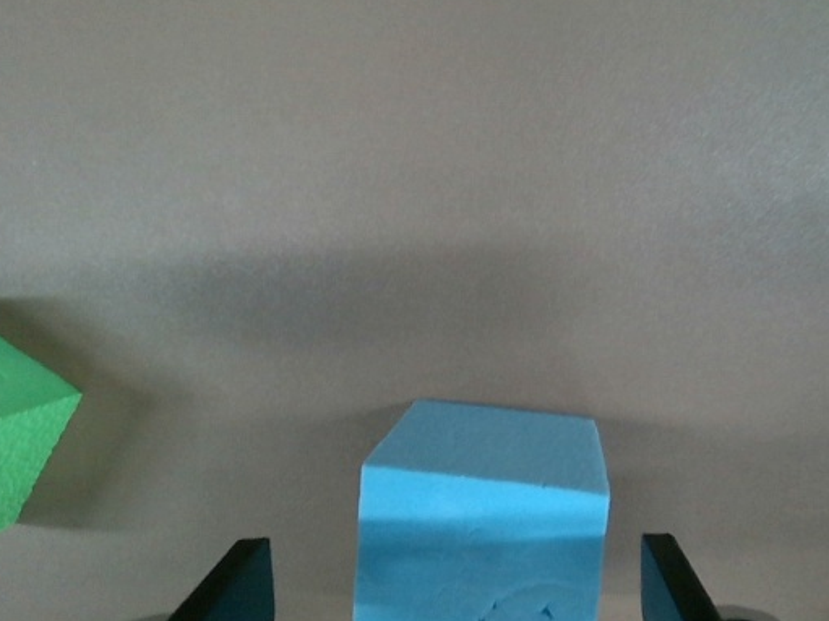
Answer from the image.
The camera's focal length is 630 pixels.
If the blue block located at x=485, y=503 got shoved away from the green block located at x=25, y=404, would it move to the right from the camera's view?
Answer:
yes
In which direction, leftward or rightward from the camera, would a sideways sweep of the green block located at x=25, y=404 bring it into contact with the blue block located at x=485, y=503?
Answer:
rightward
